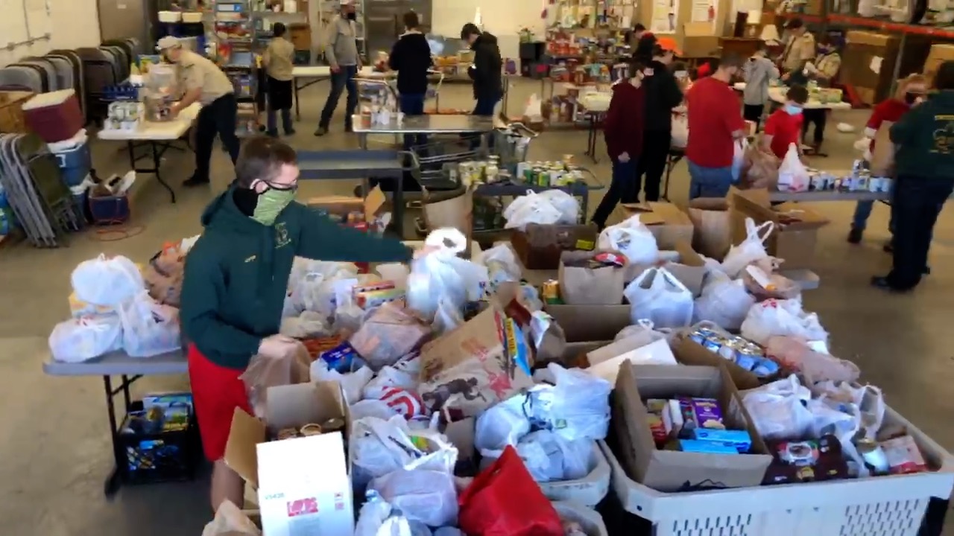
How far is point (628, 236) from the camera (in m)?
3.271
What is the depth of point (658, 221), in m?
3.663
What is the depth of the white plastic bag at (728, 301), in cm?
297.9
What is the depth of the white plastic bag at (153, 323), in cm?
268.6
